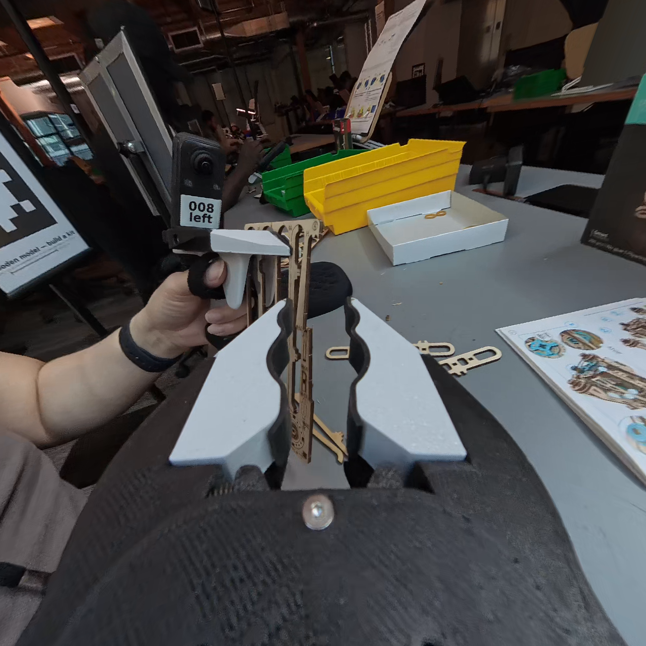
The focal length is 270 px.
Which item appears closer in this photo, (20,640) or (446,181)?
(20,640)

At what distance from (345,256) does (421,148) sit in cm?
38.5

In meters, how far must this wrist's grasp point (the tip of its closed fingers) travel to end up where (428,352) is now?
0.164

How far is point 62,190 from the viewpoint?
909mm

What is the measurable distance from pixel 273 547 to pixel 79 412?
1.297 ft

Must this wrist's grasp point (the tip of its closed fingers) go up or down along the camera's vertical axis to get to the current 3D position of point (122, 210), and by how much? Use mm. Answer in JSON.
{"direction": "up", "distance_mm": 448}

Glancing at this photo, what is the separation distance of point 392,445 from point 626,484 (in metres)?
0.205

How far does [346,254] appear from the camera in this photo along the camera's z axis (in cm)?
48.6

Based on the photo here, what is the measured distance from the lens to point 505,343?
263 mm

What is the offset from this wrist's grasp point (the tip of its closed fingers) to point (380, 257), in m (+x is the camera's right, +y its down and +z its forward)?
(0.097, -0.095, 0.296)

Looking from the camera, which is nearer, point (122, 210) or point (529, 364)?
point (529, 364)

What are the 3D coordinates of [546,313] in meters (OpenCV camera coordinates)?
(0.232, -0.010, 0.281)

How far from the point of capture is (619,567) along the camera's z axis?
0.458 ft

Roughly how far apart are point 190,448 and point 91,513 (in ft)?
0.065

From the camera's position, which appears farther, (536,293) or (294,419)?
(536,293)

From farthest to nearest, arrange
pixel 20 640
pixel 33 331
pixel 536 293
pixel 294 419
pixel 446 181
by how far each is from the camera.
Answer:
1. pixel 33 331
2. pixel 446 181
3. pixel 536 293
4. pixel 294 419
5. pixel 20 640

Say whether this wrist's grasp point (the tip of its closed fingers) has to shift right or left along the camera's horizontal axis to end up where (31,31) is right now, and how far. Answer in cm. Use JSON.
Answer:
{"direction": "left", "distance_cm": 112.1}

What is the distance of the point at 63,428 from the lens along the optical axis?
0.324 meters

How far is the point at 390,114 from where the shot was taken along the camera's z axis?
11.619 ft

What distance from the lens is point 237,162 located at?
3.084 ft

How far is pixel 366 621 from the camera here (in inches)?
1.52

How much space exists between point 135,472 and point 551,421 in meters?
0.255

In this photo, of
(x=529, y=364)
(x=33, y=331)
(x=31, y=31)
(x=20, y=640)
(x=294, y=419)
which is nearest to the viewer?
(x=20, y=640)

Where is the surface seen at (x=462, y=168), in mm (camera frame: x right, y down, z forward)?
(388, -430, 753)

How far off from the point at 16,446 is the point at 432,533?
363 millimetres

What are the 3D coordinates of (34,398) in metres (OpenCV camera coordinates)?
(-0.333, 0.087, 0.313)

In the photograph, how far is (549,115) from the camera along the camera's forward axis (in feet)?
5.815
